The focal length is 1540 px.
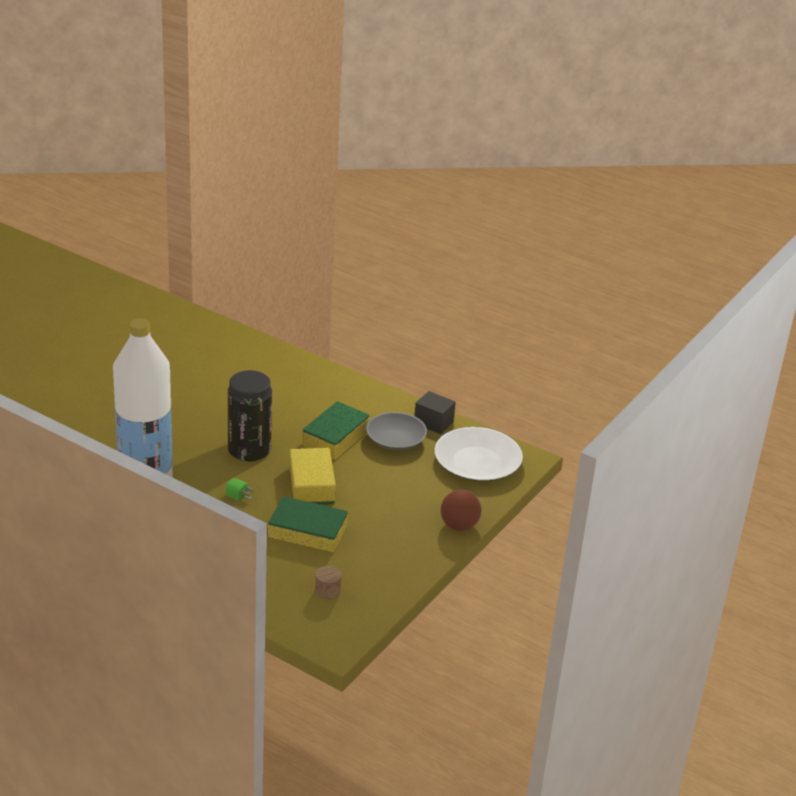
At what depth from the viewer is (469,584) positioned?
356.3cm

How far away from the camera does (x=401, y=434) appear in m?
2.707

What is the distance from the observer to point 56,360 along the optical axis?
9.311ft

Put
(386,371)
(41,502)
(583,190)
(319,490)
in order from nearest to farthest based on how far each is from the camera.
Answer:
1. (41,502)
2. (319,490)
3. (386,371)
4. (583,190)

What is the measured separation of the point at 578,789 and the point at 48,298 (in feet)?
4.734

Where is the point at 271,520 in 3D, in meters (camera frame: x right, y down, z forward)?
(-0.202, 0.194, 2.445)

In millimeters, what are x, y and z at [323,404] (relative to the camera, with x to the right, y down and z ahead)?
(-134, 12, 2774)

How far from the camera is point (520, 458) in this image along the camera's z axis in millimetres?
2640

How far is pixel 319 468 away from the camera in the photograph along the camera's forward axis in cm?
255.0

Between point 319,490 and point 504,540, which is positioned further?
point 504,540

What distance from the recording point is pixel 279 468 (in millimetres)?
2611

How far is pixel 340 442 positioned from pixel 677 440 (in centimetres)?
77.1

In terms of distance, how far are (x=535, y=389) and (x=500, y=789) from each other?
56.78 inches

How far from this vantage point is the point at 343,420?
267.1cm

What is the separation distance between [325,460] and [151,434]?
0.300 metres

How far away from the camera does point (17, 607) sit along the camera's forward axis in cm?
219.2

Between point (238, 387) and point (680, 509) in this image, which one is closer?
point (680, 509)
